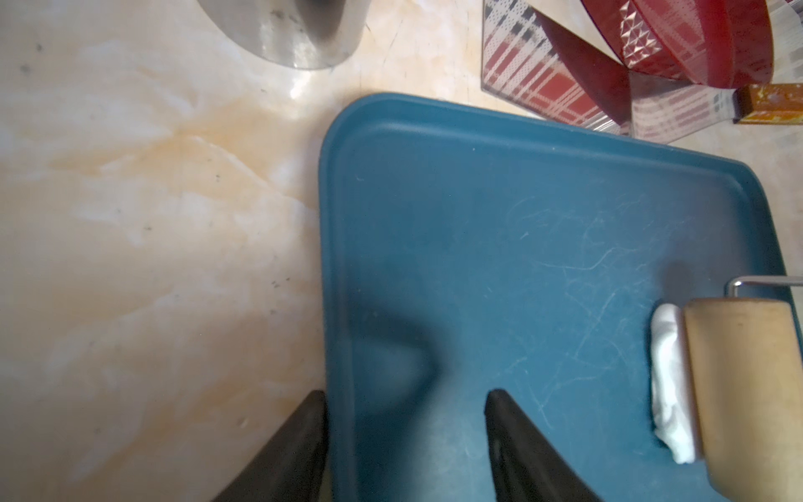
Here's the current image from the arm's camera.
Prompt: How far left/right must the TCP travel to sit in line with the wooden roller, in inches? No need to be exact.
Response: It's 7 inches to the right.

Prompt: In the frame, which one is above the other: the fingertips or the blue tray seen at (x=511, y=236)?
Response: In the frame, the blue tray seen at (x=511, y=236) is above the fingertips.

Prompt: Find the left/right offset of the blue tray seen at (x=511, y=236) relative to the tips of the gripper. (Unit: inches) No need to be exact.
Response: Approximately 2 inches to the right.

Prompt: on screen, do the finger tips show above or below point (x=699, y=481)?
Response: In the photo, the finger tips are above point (x=699, y=481).

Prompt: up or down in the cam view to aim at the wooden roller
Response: Shift down.

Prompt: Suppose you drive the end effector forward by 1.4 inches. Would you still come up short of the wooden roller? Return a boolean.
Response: false

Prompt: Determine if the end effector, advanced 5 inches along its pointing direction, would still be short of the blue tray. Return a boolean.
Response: false

